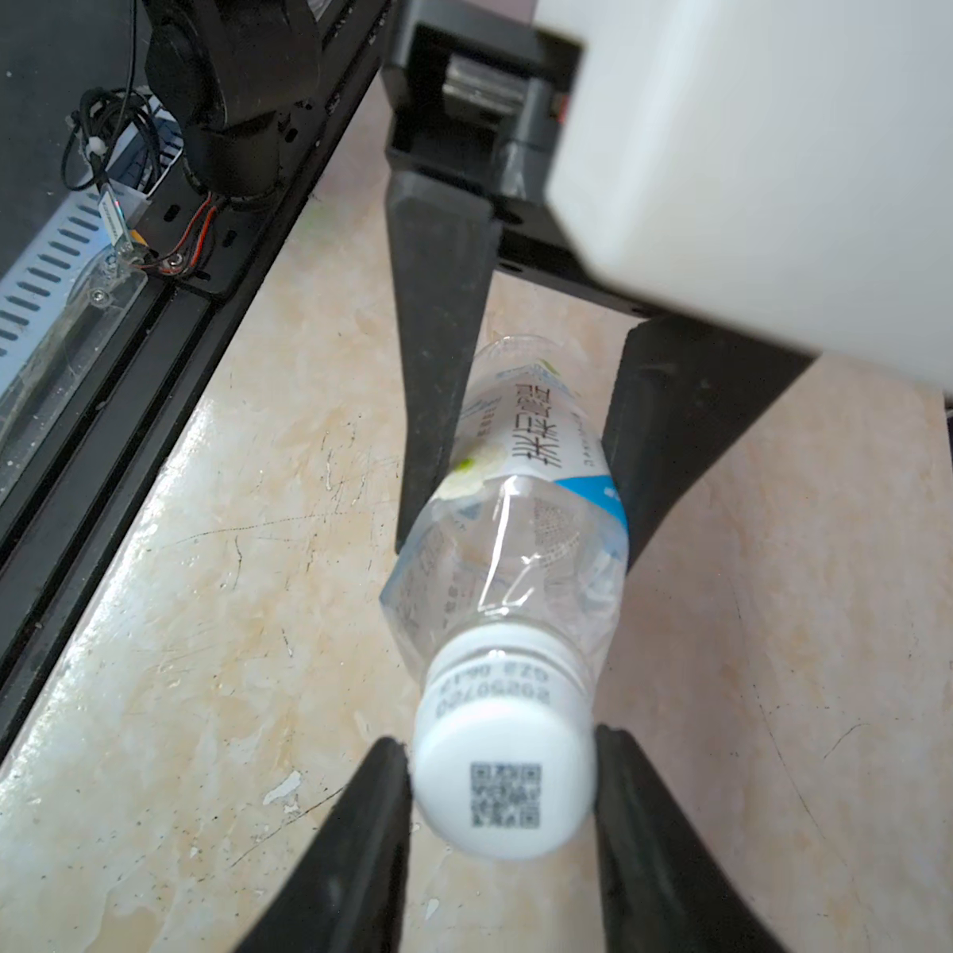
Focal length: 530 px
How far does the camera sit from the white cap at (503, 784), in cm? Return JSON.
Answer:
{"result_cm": 8.3}
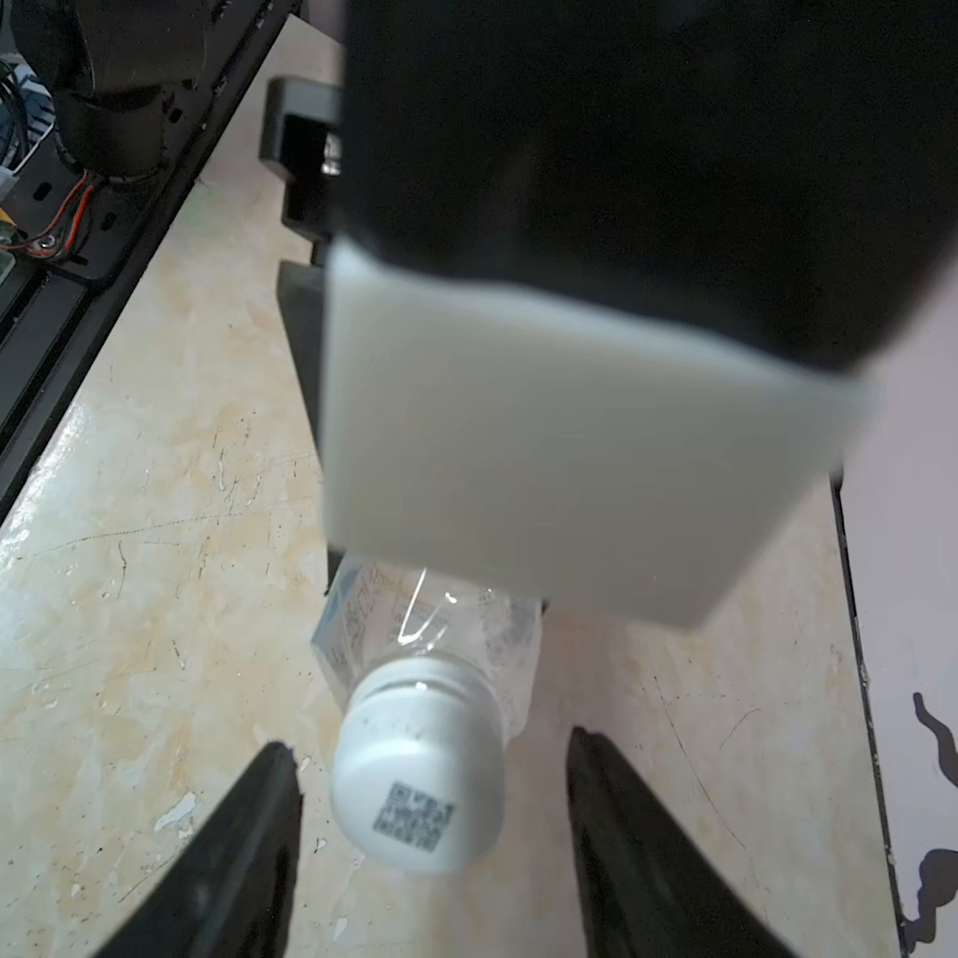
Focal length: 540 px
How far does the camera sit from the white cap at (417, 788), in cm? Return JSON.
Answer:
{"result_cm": 9.0}
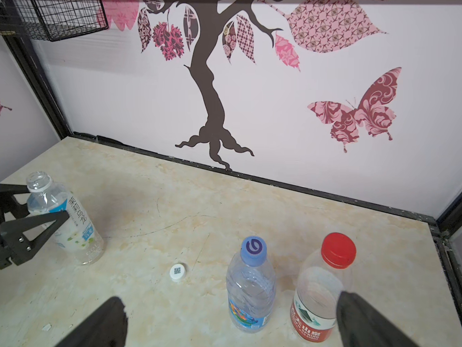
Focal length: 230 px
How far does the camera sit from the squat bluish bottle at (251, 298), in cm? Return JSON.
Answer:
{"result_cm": 29.5}
